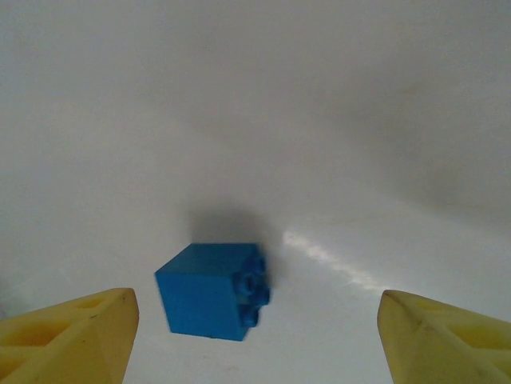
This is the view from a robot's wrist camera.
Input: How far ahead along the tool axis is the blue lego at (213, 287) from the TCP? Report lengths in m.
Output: It's 0.029 m.
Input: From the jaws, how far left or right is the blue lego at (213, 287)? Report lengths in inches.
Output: 0.7 in left, approximately.
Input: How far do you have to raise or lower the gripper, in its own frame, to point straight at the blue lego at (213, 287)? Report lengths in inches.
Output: It's 0.8 in down.
